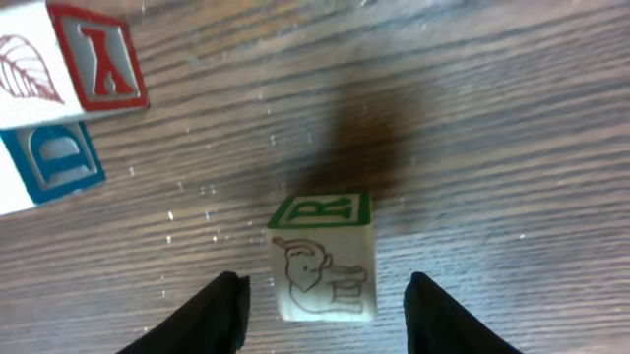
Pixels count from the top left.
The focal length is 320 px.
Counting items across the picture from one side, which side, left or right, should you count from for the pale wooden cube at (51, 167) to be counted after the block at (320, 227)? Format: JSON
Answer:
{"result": "right"}
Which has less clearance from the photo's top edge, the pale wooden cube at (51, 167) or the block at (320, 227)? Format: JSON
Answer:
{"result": "the pale wooden cube"}
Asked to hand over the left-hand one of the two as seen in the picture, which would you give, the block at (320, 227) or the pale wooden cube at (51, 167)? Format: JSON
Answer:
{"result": "the pale wooden cube"}
